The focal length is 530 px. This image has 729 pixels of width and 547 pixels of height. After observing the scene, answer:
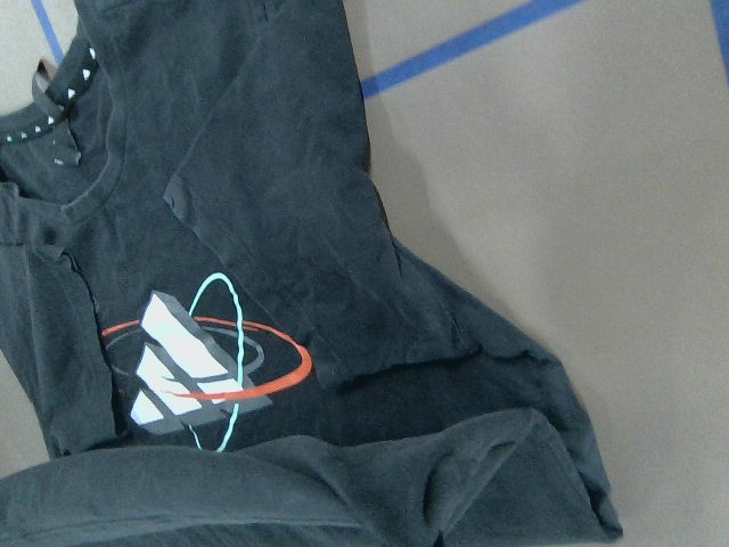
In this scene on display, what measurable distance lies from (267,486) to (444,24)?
0.24 m

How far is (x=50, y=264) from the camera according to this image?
0.45 metres

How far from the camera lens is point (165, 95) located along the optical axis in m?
0.36

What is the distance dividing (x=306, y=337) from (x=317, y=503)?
14.4cm

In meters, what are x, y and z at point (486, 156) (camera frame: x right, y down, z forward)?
(0.064, -0.061, 0.279)

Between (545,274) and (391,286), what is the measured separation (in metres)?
0.09

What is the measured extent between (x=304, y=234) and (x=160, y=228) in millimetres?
125

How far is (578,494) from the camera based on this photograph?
0.28 m

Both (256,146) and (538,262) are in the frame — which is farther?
(256,146)

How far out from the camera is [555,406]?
29.5cm

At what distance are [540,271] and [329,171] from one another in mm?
135

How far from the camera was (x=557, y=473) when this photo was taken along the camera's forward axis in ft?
0.93

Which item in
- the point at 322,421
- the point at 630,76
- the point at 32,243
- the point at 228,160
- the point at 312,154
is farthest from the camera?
the point at 32,243

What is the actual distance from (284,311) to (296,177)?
9.3 cm

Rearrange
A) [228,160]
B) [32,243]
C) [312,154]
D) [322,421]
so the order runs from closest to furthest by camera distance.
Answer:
[312,154]
[228,160]
[322,421]
[32,243]

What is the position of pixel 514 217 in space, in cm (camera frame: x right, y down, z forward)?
(7.9, -2.9, 28.2)

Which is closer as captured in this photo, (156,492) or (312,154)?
(156,492)

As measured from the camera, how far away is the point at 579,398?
29.4 cm

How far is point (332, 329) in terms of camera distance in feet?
1.14

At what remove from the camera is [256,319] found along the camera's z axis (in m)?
0.37

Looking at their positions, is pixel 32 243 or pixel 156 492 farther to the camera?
pixel 32 243

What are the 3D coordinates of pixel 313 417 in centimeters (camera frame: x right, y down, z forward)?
(-3.7, 10.4, 37.4)

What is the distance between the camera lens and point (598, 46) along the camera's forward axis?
244 millimetres
